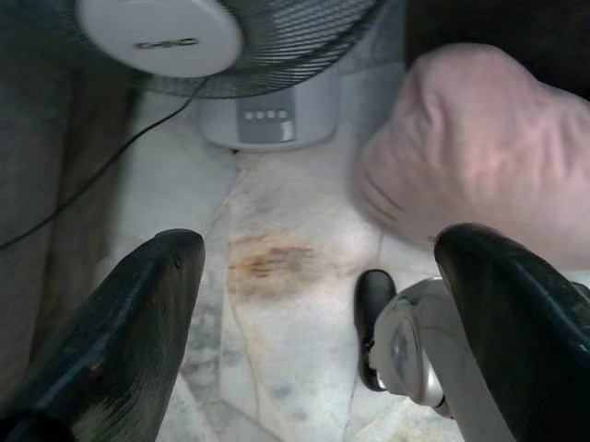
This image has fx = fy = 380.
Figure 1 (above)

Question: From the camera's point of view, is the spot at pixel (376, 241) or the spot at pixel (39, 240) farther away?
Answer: spot at pixel (376, 241)

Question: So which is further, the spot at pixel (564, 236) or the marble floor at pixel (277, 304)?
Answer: marble floor at pixel (277, 304)

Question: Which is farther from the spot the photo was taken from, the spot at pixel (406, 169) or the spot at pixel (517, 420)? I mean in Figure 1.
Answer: spot at pixel (406, 169)

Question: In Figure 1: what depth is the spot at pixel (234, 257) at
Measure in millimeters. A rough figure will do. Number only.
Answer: 660

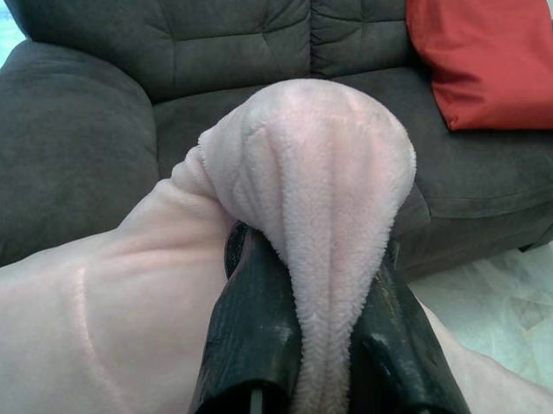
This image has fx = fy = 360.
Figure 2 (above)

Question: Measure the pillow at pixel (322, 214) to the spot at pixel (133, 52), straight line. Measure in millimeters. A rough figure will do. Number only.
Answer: 872

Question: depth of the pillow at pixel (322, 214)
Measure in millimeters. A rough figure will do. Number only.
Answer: 60

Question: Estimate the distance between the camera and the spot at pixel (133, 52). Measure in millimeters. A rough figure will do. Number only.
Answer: 791

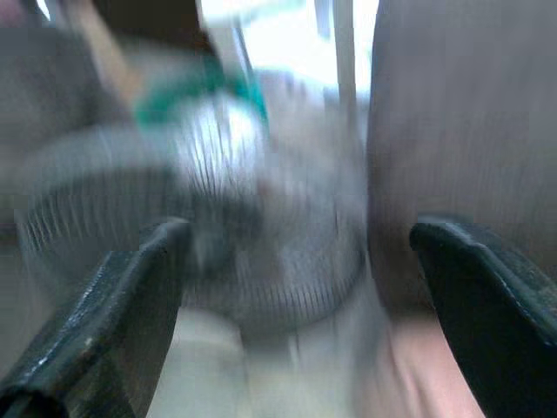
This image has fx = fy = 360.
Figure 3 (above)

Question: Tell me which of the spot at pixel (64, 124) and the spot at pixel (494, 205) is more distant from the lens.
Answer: spot at pixel (64, 124)

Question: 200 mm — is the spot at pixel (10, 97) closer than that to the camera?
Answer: no

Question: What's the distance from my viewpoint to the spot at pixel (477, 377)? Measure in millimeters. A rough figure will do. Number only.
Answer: 75

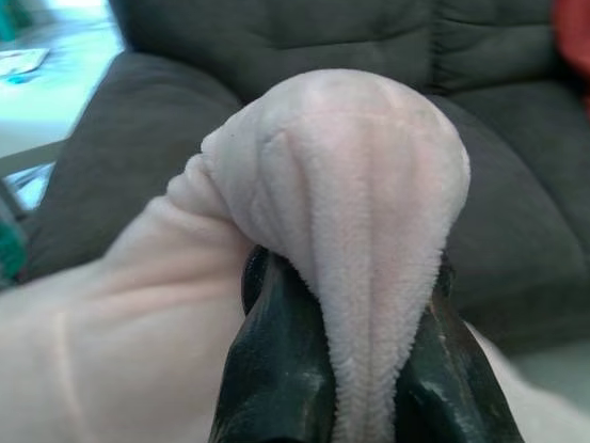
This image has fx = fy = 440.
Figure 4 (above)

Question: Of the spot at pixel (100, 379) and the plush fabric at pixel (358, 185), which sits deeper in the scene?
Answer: spot at pixel (100, 379)

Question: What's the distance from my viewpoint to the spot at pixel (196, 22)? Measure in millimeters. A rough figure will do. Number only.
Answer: 843

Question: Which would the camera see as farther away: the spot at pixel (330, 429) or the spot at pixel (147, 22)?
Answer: spot at pixel (147, 22)

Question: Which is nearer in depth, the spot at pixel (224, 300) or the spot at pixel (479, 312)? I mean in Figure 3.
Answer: spot at pixel (479, 312)

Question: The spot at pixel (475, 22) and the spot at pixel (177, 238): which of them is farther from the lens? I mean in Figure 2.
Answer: spot at pixel (475, 22)

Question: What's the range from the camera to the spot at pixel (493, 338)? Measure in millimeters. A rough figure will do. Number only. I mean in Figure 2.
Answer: 911

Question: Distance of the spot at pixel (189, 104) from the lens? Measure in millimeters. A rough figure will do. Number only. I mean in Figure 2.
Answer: 836

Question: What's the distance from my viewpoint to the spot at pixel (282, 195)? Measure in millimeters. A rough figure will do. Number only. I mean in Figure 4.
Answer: 65

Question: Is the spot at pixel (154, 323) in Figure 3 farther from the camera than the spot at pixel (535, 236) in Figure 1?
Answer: no

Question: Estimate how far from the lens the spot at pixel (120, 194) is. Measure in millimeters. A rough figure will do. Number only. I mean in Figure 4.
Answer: 496

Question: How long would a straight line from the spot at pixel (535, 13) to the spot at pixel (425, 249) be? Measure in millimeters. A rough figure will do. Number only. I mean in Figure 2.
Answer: 700

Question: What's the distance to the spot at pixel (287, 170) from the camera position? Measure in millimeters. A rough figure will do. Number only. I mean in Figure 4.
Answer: 64

